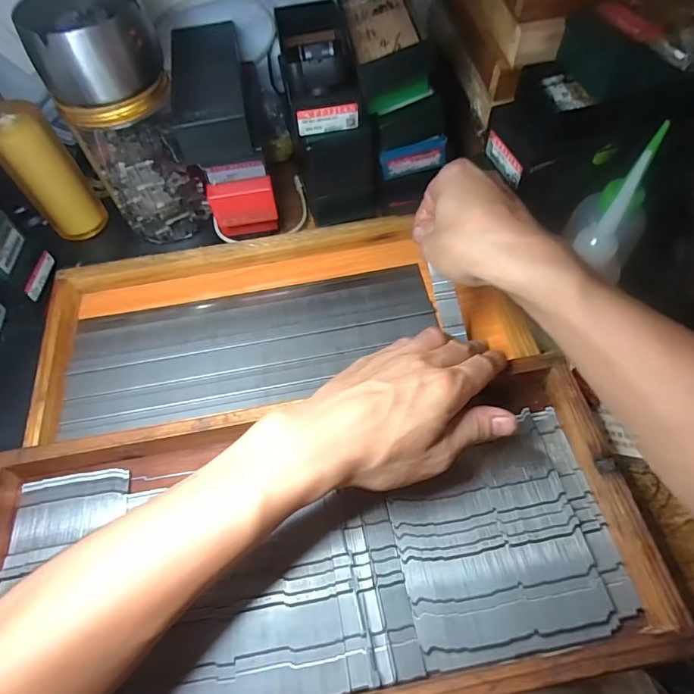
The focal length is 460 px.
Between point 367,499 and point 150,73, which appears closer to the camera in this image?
point 367,499

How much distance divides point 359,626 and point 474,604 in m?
0.073

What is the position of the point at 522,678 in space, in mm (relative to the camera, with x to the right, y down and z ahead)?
(96, 181, 251)

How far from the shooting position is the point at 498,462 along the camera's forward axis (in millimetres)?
339

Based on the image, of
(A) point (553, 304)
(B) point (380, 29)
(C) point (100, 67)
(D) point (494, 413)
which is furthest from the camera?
(B) point (380, 29)

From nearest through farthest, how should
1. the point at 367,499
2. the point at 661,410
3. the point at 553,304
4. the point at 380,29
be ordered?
the point at 661,410 → the point at 553,304 → the point at 367,499 → the point at 380,29

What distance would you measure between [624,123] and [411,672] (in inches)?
15.66

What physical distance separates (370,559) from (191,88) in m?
0.408

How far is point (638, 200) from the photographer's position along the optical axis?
366mm

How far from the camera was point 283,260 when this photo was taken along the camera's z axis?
0.489 metres

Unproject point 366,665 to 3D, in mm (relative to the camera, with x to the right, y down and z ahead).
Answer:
(12, 191, 276)

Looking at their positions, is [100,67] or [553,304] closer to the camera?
[553,304]

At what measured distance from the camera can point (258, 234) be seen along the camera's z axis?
0.503 m

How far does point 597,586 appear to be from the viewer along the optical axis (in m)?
0.291

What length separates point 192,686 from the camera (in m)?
0.275

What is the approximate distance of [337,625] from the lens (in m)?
0.287

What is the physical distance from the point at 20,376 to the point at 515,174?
0.474 meters

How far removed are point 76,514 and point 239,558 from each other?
0.127m

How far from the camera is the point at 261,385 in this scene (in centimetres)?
41.9

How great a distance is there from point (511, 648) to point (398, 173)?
39.9 cm

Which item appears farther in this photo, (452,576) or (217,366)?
(217,366)

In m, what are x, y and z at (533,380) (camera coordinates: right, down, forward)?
(0.150, 0.027, 0.370)

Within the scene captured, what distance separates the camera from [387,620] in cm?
28.8
